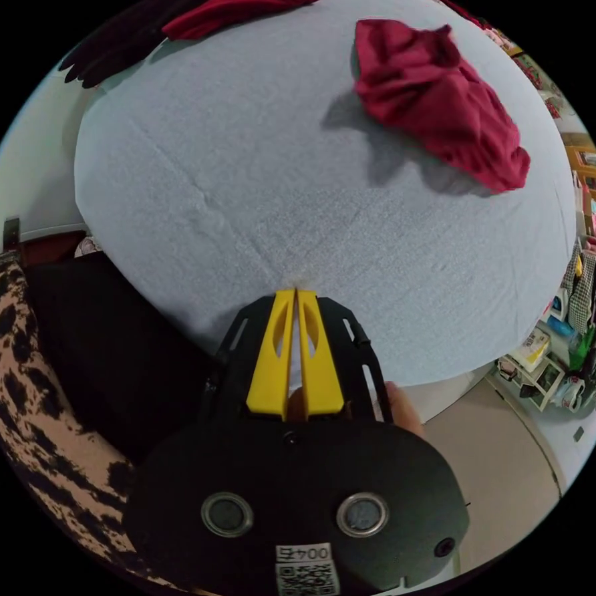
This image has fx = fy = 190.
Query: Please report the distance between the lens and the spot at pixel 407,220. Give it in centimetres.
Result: around 19.8 centimeters
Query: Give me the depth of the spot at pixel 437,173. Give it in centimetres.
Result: around 17.2 centimeters
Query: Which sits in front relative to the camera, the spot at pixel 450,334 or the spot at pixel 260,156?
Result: the spot at pixel 260,156
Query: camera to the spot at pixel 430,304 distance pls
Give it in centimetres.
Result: around 23.5 centimeters
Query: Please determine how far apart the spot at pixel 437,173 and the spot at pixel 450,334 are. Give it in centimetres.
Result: around 25.2 centimeters
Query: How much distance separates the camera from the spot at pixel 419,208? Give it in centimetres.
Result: around 19.2 centimeters
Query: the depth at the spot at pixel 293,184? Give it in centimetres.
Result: around 19.1 centimeters
